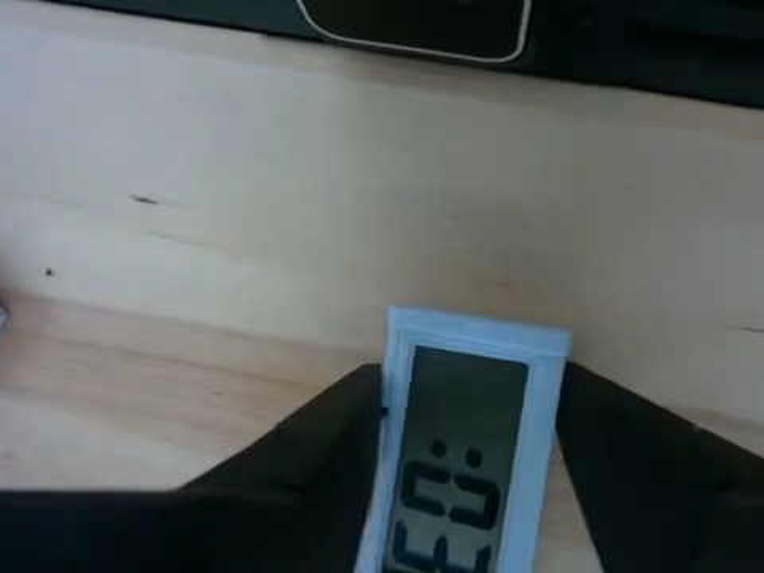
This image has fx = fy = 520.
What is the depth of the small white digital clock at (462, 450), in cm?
9.0
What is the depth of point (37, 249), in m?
0.112
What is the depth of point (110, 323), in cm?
11.0
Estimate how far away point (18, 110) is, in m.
0.112
